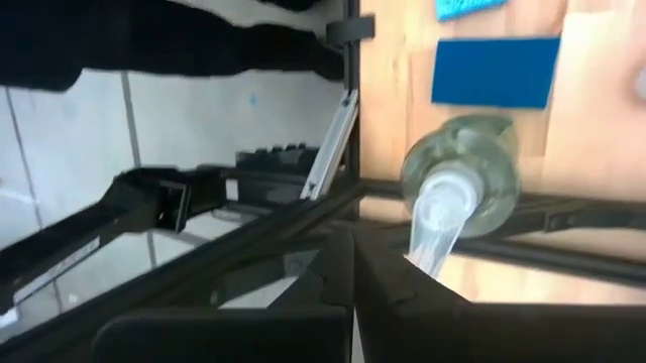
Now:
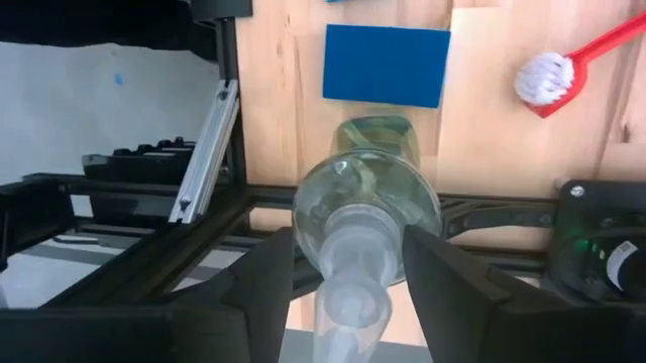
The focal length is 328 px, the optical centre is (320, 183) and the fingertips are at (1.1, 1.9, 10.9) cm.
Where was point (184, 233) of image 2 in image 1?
[309, 207]
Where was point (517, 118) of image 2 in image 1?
[636, 118]
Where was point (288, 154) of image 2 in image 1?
[396, 151]
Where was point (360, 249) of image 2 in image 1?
[448, 186]
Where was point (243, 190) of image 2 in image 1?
[356, 181]
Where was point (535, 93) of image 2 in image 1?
out of view
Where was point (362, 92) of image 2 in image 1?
[469, 96]
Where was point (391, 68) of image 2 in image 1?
[497, 74]
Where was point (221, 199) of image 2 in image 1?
[337, 188]
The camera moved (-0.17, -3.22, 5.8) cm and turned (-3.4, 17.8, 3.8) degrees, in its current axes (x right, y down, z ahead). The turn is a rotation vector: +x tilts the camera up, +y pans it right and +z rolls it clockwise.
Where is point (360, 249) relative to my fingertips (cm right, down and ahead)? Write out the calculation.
Match in image 1: (448, 186)
Lens distortion: small
Corrected for the turn = (448, 186) rotated by (3.4, -17.8, -3.8) degrees = (340, 162)
Shift in y = 162 - 249 = -87 px
Pixels from centre = 162 - 183 = -21 px
Depth = (focal length * move down - pixels from centre * move ahead) / shift = (328 * (-3.22) - (-21) * 5.8) / (-87) = (-1056.16 - (-121.8)) / (-87) = -934.36 / (-87) = 10.7 cm
Right of the camera = (x - centre x) * depth / focal length = (360 - 320) * 10.7 / 328 = 1.3 cm
Down from the camera = (y - centre y) * depth / focal length = (249 - 183) * 10.7 / 328 = 2.2 cm
Offset = (right, down, depth) - fingertips = (1.3, 2.2, 10.7) - (1.1, 1.9, 10.9) = (0.2, 0.3, -0.2) cm
Between the fingers? yes
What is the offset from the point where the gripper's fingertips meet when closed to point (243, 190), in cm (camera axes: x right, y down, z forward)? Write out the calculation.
Match in image 1: (356, 181)
Lens distortion: small
Corrected for the turn = (356, 181) rotated by (3.4, -17.8, -3.8) degrees = (252, 162)
Shift in y = 162 - 190 = -28 px
Pixels from centre = 162 - 183 = -21 px
Depth = (focal length * move down - pixels from centre * move ahead) / shift = (328 * (-3.22) - (-21) * 5.8) / (-28) = (-1056.16 - (-121.8)) / (-28) = -934.36 / (-28) = 33.4 cm
Right of the camera = (x - centre x) * depth / focal length = (243 - 320) * 33.4 / 328 = -7.8 cm
Down from the camera = (y - centre y) * depth / focal length = (190 - 183) * 33.4 / 328 = 0.7 cm
Offset = (right, down, depth) - fingertips = (-7.8, 0.7, 33.4) - (1.1, 1.9, 10.9) = (-8.9, -1.2, 22.5) cm
Between the fingers? no
